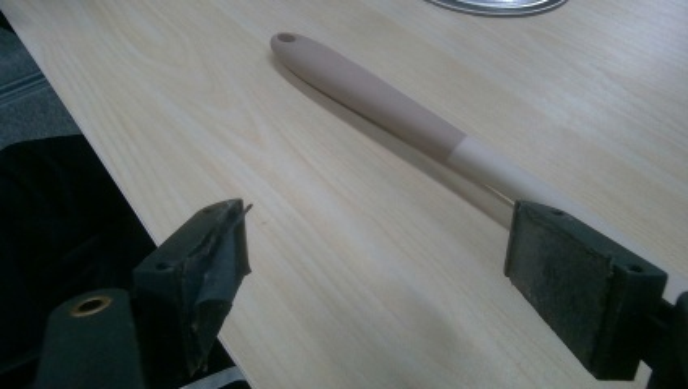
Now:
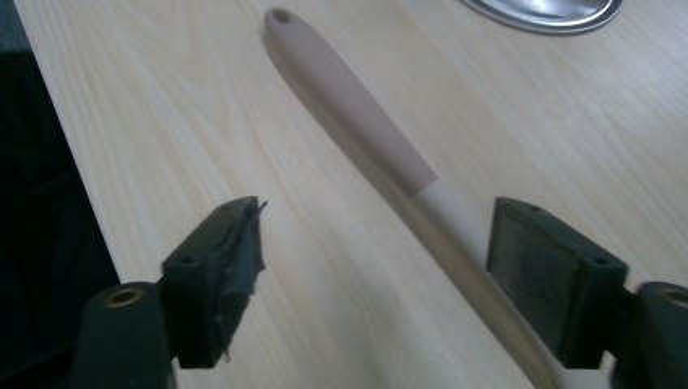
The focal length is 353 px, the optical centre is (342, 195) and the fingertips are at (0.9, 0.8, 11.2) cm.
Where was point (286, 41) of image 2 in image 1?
[295, 55]
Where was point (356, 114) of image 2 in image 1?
[374, 101]
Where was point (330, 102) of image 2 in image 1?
[347, 97]
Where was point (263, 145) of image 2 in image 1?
[295, 145]
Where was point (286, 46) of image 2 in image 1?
[295, 58]
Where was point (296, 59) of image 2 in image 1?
[307, 68]
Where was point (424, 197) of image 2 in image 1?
[459, 154]
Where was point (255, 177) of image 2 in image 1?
[294, 173]
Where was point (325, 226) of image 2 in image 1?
[373, 203]
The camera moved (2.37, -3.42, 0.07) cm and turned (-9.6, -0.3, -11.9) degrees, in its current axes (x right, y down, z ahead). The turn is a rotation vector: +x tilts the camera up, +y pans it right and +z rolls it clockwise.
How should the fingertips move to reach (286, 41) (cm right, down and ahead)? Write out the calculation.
In image 1: (295, 55)
Lens distortion: small
With the camera's turn undone = (295, 55) rotated by (9.6, 0.3, 11.9) degrees = (332, -26)
Parallax in y = -26 - 41 = -67 px
Pixels from centre = -26 - 195 = -221 px
Depth = (focal length * move down - pixels from centre * move ahead) / parallax = (353 * (-3.42) - (-221) * 0.07) / (-67) = (-1207.26 - (-15.47)) / (-67) = -1191.79 / (-67) = 17.8 cm
Right of the camera = (x - centre x) * depth / focal length = (286 - 342) * 17.8 / 353 = -2.8 cm
Down from the camera = (y - centre y) * depth / focal length = (41 - 195) * 17.8 / 353 = -7.8 cm
Offset = (right, down, depth) - fingertips = (-2.8, -7.8, 17.8) - (0.9, 0.8, 11.2) = (-3.7, -8.6, 6.6) cm
Between the fingers? no
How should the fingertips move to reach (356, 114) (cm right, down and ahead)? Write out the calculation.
In image 1: (374, 101)
Lens distortion: small
With the camera's turn undone = (374, 101) rotated by (9.6, 0.3, 11.9) degrees = (404, 44)
Parallax in y = 44 - 114 = -70 px
Pixels from centre = 44 - 195 = -151 px
Depth = (focal length * move down - pixels from centre * move ahead) / parallax = (353 * (-3.42) - (-151) * 0.07) / (-70) = (-1207.26 - (-10.57)) / (-70) = -1196.69 / (-70) = 17.1 cm
Right of the camera = (x - centre x) * depth / focal length = (356 - 342) * 17.1 / 353 = 0.7 cm
Down from the camera = (y - centre y) * depth / focal length = (114 - 195) * 17.1 / 353 = -3.9 cm
Offset = (right, down, depth) - fingertips = (0.7, -3.9, 17.1) - (0.9, 0.8, 11.2) = (-0.2, -4.7, 5.9) cm
Between the fingers? no
